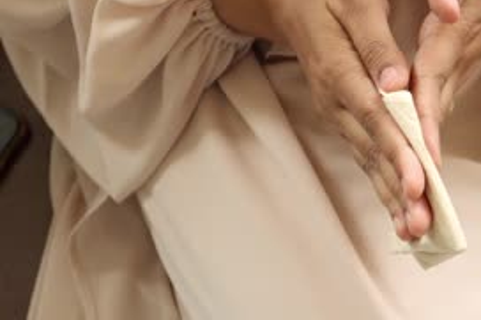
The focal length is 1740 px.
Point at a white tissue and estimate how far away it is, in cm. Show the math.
Pixel: (435, 191)
Edges: (402, 91), (444, 260)
Size in the image = sqrt((444 - 402)**2 + (260 - 91)**2) = 174 px
Real size ~ 10.0 cm
Distance from the camera = focal length * real size / size in the image = 1740 * 10.0 / 174 = 100.0 cm
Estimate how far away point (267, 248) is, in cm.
115.7
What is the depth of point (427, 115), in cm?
104.7
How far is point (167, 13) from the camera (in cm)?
116.8
